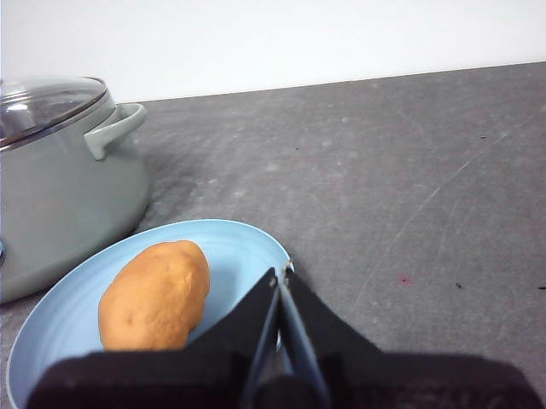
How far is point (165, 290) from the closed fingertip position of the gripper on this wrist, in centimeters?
13.3

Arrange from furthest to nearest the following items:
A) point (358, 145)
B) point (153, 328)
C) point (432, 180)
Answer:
point (358, 145)
point (432, 180)
point (153, 328)

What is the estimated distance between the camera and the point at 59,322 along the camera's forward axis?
0.29 metres

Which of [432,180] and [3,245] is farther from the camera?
[432,180]

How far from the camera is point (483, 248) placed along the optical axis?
0.30m

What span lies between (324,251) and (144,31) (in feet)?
2.15

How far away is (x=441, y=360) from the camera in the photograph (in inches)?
2.26

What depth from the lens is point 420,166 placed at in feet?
1.36

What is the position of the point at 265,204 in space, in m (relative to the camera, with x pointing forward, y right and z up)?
(0.410, -0.015, -0.001)

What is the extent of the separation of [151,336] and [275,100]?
54.2 cm

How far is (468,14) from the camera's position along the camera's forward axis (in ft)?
2.04

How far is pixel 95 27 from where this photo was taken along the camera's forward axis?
779 millimetres

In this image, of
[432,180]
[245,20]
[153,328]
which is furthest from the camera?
[245,20]

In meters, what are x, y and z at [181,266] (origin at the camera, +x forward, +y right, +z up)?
(0.256, -0.066, -0.042)

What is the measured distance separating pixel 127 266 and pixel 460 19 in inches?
25.15

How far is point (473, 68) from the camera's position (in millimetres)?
655

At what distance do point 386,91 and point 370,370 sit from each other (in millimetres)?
638

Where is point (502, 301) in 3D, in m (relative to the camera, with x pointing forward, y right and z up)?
(0.256, 0.148, -0.065)

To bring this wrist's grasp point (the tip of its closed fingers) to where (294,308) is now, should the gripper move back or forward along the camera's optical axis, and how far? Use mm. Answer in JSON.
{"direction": "back", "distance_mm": 35}

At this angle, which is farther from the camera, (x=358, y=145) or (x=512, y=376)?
(x=358, y=145)

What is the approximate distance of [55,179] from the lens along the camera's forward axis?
0.30m

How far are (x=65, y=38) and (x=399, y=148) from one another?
0.74 m

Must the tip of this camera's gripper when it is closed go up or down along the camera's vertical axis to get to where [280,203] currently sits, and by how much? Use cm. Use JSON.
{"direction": "up", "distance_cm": 2.6}

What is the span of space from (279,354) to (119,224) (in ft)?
0.75

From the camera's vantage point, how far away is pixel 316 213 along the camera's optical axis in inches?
14.88

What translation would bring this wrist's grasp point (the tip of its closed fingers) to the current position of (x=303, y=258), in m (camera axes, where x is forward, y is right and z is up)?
(0.193, 0.020, -0.021)
